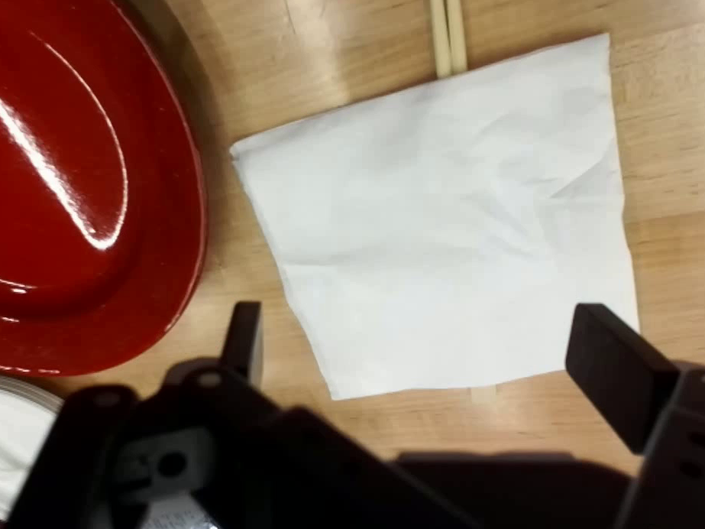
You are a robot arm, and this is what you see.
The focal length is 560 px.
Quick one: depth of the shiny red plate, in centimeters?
30.2
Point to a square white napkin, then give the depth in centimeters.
(450,230), 27.2 centimeters
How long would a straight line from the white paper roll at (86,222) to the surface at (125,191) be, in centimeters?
No white paper roll in view
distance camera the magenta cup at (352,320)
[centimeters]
No magenta cup in view
